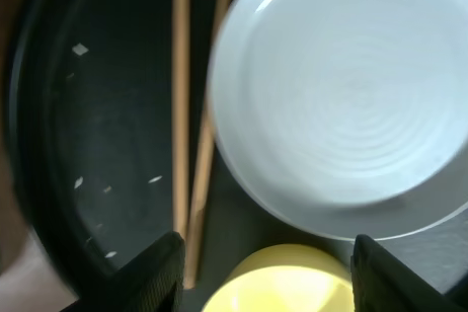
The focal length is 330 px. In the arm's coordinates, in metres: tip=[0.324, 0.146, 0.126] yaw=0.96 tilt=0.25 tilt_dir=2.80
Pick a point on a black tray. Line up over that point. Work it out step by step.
Black tray: at (89, 106)
Where the gripper would land: (279, 146)
Gap right in the image ≈ -0.133 m
Gap up in the image ≈ 0.025 m
Image right, in the arm's axes = (cos(yaw), sin(yaw)) = (cos(0.96), sin(0.96)) = (0.574, 0.819)
Image up, in the arm's axes = (-sin(yaw), cos(yaw)) = (-0.819, 0.574)
Move = gap right × image right + gap up × image up = -0.133 × (0.574, 0.819) + 0.025 × (-0.819, 0.574) = (-0.097, -0.095) m
Target = tip + move = (0.324, 0.146) + (-0.097, -0.095) = (0.227, 0.051) m
Length of the move = √((-0.097)² + (-0.095)²) = 0.136 m
Lined up before the move (within 0.02 m)? 0.136 ≥ 0.02, so no
